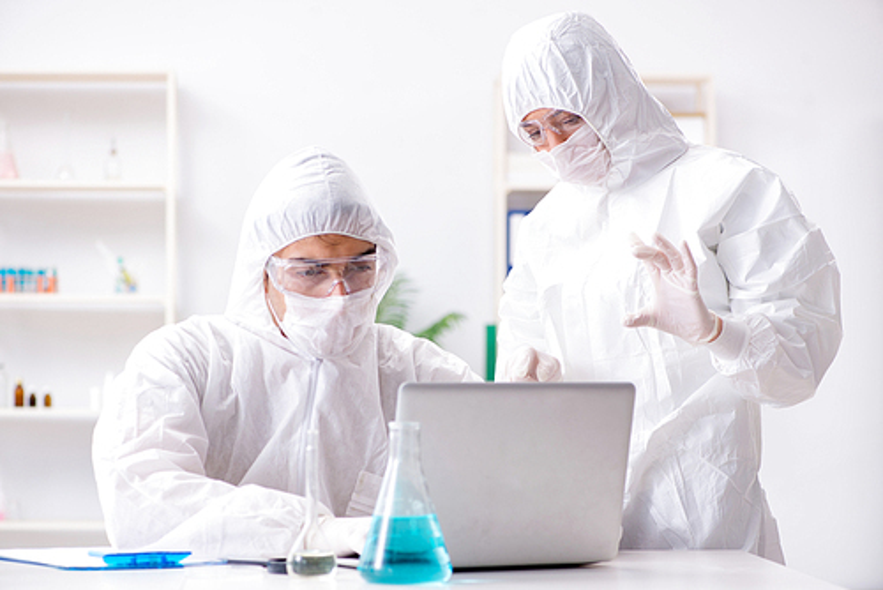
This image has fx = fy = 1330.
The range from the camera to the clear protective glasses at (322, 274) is 212.1 centimeters.
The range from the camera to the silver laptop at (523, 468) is 157.3 centimeters.
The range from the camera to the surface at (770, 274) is 184.3 centimeters.
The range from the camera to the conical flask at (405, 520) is 146.2 centimeters.
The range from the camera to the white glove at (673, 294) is 178.2 centimeters.
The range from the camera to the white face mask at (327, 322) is 210.1 centimeters.
